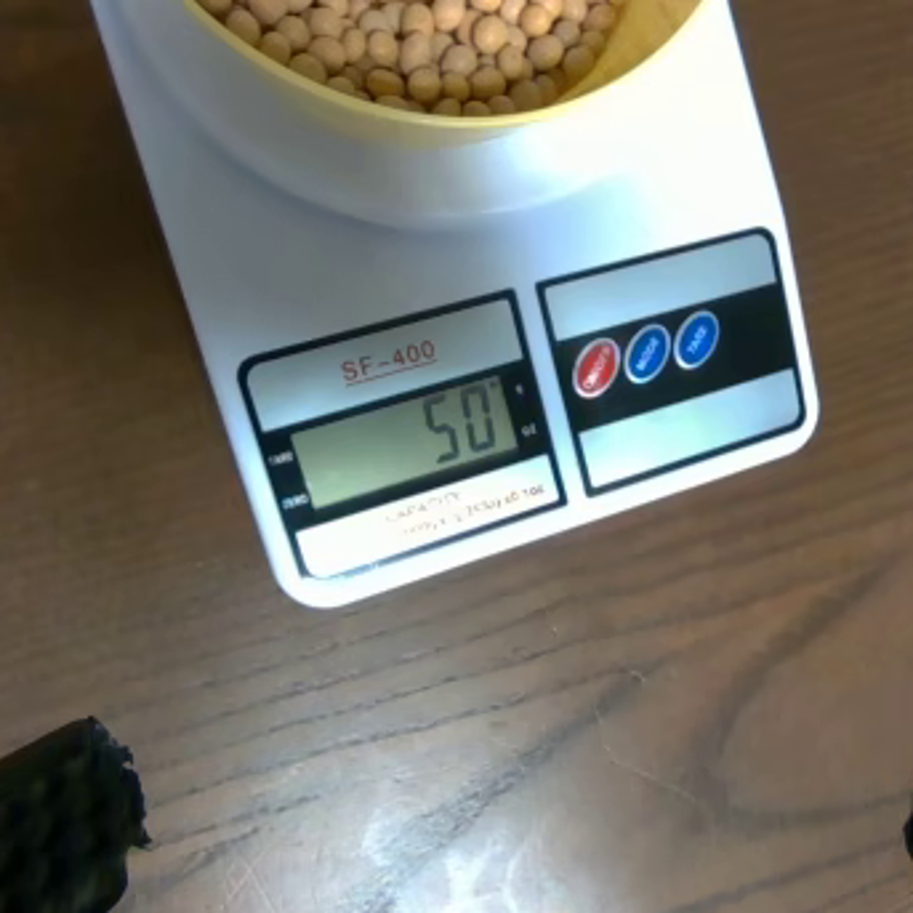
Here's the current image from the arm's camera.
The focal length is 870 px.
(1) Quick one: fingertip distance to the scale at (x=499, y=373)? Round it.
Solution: 0.13 m
